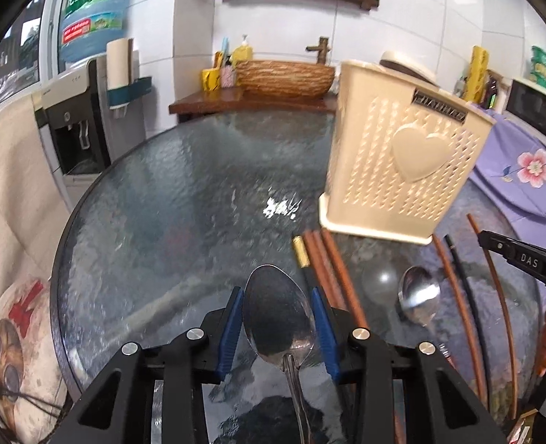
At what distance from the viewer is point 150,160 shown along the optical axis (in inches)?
12.94

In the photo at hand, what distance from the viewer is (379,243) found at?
0.691 feet

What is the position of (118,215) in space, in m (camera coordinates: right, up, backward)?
(-0.184, 0.010, -0.223)

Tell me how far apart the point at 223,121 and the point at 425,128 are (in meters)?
0.452

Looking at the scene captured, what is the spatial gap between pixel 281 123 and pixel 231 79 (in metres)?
0.616

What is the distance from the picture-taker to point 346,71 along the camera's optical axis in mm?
134

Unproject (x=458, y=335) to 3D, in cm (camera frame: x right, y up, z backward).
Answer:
(16.2, -9.7, -12.8)

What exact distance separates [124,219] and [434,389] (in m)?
0.287

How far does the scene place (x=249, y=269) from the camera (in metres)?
0.181

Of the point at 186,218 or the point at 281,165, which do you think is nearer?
the point at 186,218

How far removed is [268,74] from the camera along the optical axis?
0.625 m

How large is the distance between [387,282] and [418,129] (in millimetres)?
131

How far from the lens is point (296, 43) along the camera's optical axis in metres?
0.843

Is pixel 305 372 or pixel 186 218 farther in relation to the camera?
pixel 186 218

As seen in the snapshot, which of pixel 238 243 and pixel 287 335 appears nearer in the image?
pixel 287 335

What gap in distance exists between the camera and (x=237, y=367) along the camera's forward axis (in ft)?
0.395

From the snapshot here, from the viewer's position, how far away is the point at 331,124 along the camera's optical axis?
51.6cm

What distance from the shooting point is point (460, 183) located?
15.5 cm

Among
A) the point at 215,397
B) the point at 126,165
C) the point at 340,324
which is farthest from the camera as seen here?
the point at 126,165

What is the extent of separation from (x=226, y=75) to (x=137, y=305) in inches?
40.41

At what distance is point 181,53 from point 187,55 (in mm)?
48

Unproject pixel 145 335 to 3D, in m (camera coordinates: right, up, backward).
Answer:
(-0.093, -0.080, -0.128)

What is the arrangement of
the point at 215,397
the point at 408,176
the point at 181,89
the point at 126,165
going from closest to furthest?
1. the point at 215,397
2. the point at 408,176
3. the point at 126,165
4. the point at 181,89
